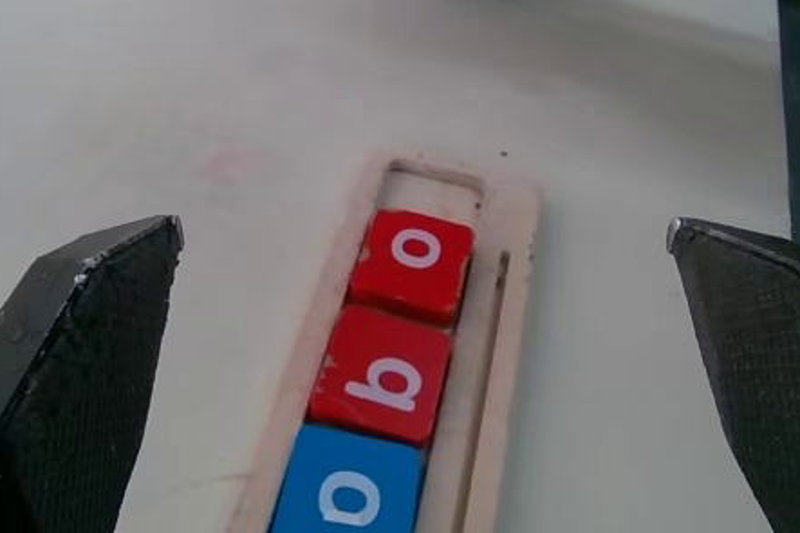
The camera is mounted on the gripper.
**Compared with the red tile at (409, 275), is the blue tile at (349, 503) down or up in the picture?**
Down

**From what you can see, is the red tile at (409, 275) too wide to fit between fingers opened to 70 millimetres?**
No

